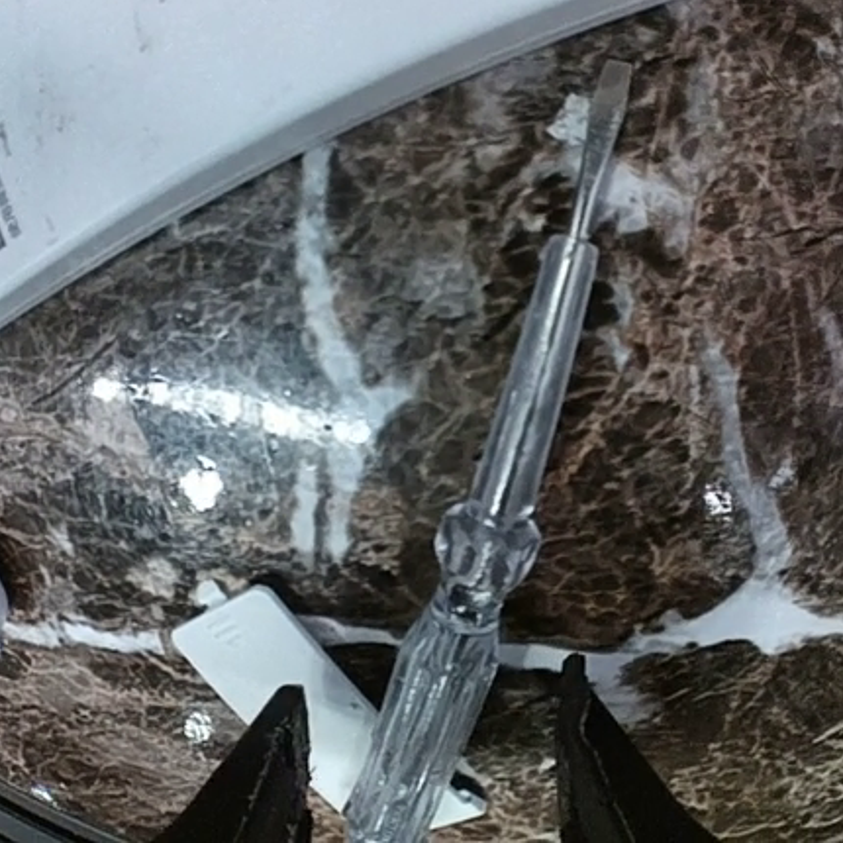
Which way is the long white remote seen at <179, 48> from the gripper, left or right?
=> left
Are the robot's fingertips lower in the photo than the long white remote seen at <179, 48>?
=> yes
